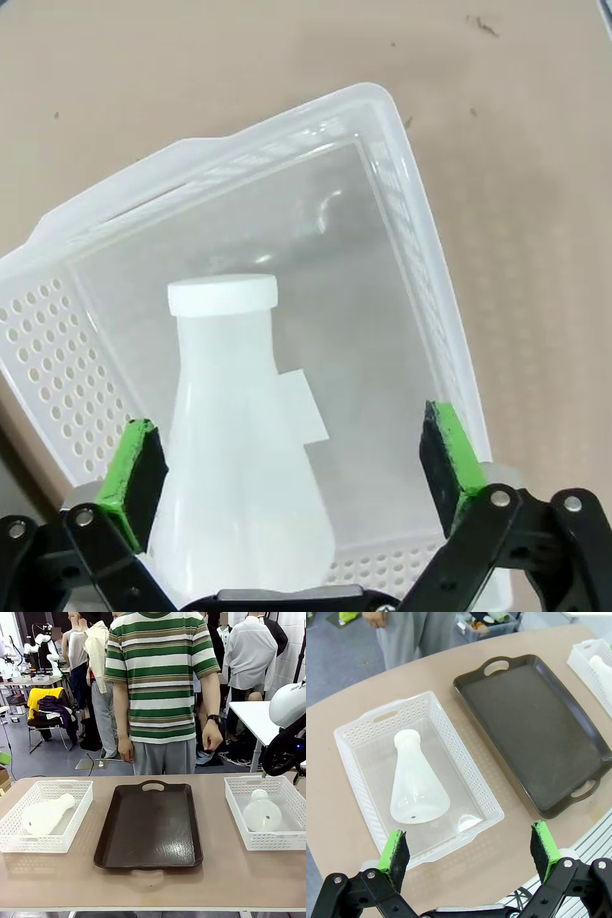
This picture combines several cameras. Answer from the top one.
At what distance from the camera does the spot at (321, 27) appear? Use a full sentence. From the lens, the spot at (321, 27) is about 198 mm away.
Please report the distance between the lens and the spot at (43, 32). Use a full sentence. The spot at (43, 32) has a depth from the camera of 205 mm.
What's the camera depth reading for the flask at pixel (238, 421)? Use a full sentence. From the viewpoint of this photo, the flask at pixel (238, 421) is 206 mm away.
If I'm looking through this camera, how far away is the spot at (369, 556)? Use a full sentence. The image puts the spot at (369, 556) at a depth of 294 mm.
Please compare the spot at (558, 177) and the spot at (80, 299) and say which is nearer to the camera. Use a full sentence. Looking at the spot at (558, 177) and the spot at (80, 299), what sits nearer the lens is the spot at (558, 177).
